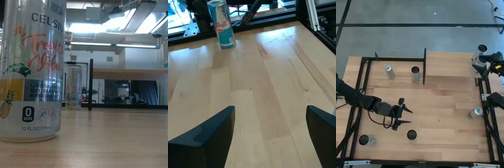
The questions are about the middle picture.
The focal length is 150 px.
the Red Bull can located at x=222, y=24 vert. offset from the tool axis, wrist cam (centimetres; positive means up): 7
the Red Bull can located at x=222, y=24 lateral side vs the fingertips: left
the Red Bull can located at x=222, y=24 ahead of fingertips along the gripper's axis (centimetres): 36
